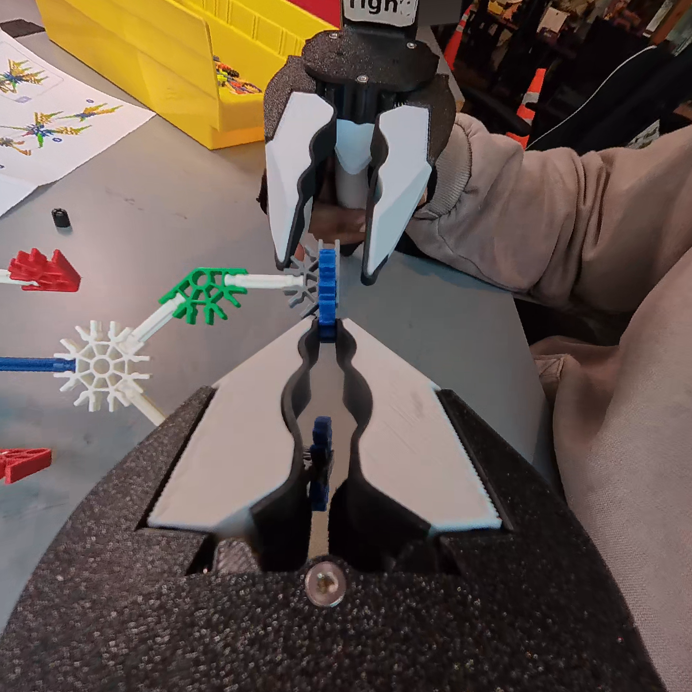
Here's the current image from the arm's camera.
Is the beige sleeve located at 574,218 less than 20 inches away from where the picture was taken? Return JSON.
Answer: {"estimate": true}
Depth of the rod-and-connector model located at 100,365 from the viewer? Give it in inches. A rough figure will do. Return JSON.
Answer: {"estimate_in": 6}
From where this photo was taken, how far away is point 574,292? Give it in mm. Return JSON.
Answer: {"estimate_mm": 377}
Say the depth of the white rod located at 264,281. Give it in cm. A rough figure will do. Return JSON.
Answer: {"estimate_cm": 15}
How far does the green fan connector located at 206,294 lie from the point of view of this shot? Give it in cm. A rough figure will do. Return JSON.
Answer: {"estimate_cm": 14}
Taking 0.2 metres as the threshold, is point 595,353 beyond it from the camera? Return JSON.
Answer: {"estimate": true}
